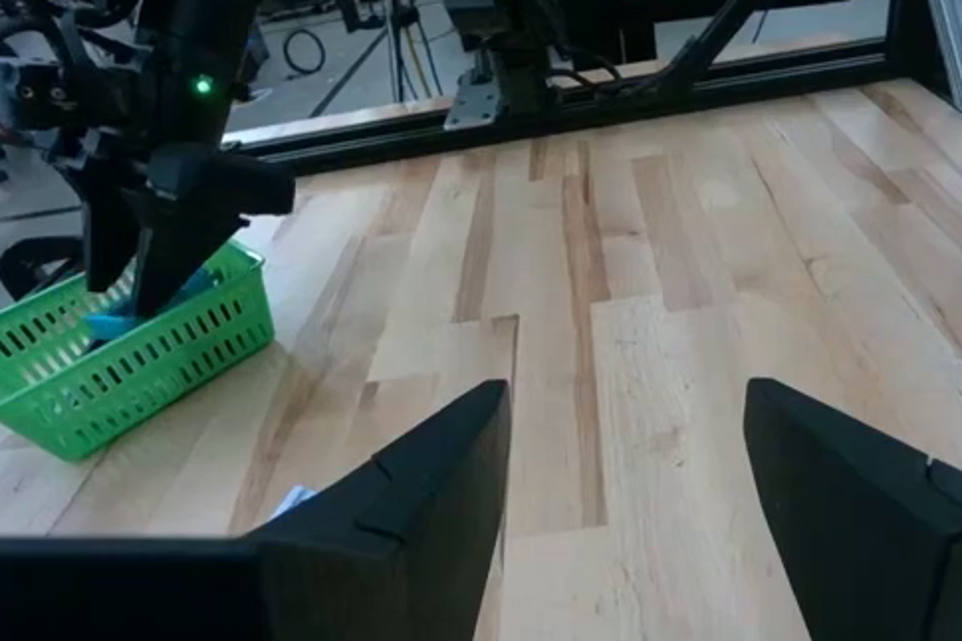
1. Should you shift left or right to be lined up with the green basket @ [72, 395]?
left
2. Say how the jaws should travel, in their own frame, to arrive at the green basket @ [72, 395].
10.6 inches left, 4.3 inches down, 7.6 inches forward
